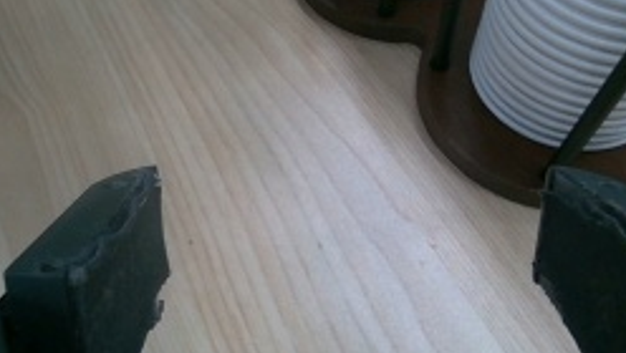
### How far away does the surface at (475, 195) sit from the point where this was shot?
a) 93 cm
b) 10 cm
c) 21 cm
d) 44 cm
c

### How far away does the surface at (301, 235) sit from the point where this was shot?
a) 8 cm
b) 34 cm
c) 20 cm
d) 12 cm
c

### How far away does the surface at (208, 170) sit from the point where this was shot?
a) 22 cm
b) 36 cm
a

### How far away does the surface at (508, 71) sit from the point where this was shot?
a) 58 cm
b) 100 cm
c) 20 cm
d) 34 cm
c

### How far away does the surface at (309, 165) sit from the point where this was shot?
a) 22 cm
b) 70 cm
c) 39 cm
a

